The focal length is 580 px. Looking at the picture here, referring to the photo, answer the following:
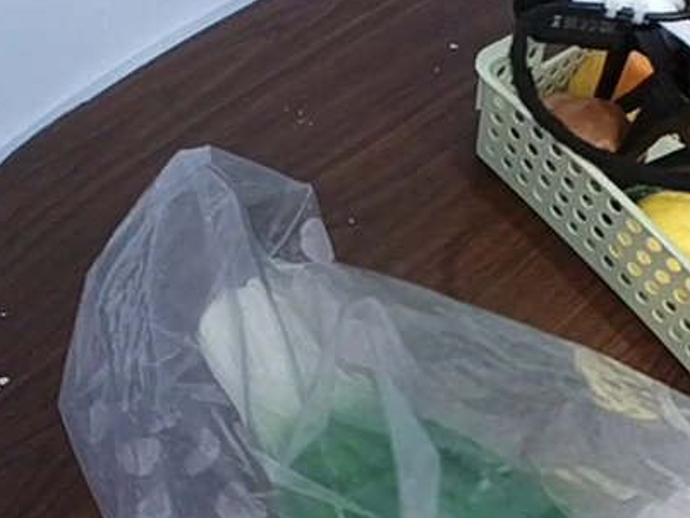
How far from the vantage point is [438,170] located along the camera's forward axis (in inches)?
15.01

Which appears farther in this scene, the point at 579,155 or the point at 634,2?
the point at 579,155

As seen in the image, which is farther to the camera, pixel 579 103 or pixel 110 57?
pixel 110 57

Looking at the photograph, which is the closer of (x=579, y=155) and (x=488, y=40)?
(x=579, y=155)

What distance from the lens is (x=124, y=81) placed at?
1.460 ft

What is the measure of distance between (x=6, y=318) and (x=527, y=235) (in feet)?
1.166

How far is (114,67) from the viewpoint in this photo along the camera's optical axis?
1.497ft

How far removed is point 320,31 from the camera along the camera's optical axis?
454 millimetres

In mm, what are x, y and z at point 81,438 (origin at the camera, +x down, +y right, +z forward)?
(103, -158, 307)

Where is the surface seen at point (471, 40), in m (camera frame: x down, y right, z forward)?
(-0.180, 0.100, 0.441)

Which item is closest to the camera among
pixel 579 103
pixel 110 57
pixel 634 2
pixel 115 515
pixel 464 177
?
pixel 634 2

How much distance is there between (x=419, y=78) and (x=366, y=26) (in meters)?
0.075

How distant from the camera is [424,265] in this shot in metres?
0.348

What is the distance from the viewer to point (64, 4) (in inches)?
15.48

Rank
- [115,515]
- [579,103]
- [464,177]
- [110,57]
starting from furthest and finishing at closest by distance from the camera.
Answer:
[110,57] → [464,177] → [579,103] → [115,515]

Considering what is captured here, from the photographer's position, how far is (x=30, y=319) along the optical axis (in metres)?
0.351

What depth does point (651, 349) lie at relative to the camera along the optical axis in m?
0.313

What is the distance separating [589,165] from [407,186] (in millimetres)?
128

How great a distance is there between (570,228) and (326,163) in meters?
0.166

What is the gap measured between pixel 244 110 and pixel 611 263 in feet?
0.911

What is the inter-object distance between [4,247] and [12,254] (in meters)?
0.012

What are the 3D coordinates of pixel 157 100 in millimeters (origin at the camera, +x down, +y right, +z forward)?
(-126, -150, 431)

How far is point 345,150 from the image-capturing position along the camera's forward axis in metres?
0.394
